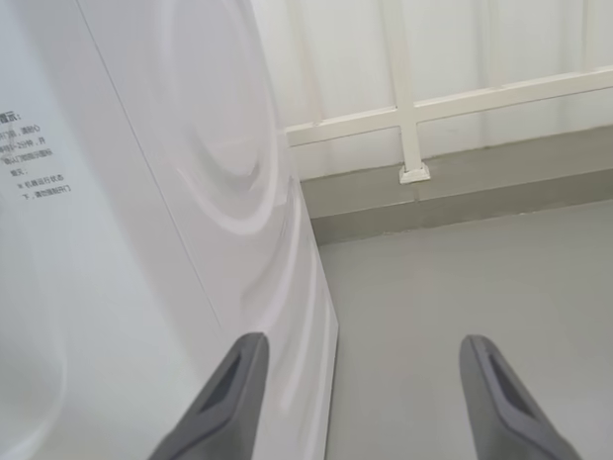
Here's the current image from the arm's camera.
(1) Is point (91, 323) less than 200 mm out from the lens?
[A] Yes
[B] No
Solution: B
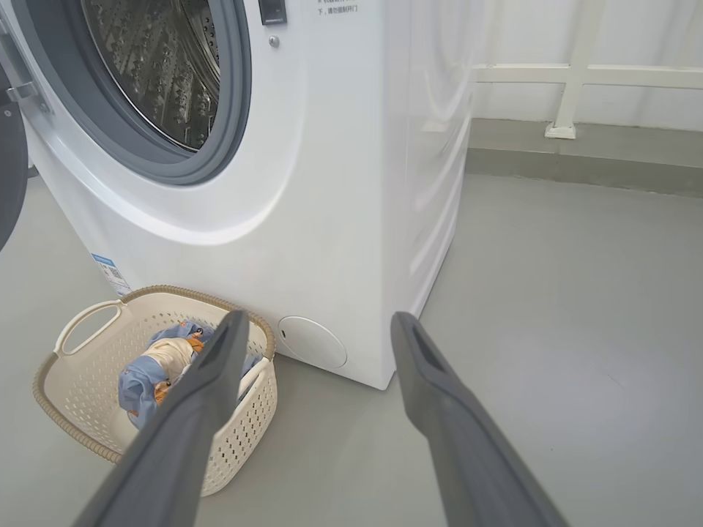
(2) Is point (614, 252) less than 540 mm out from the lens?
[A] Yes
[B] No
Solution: B
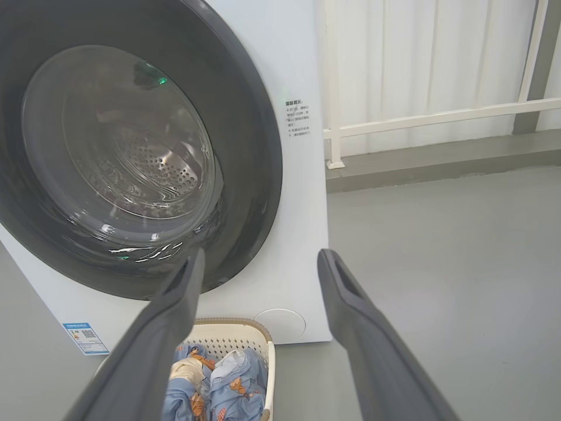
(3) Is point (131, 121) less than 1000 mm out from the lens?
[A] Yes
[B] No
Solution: A
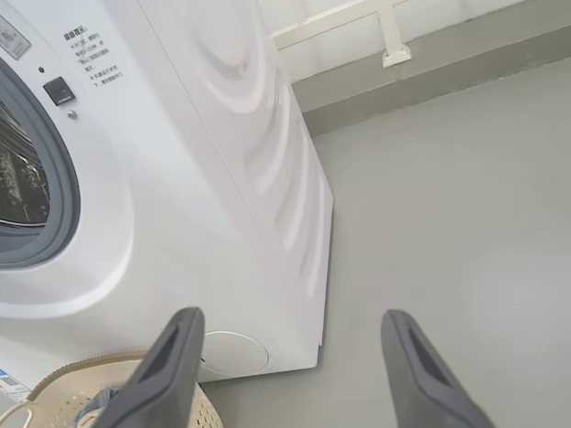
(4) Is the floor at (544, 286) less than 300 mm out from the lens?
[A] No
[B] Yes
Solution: A
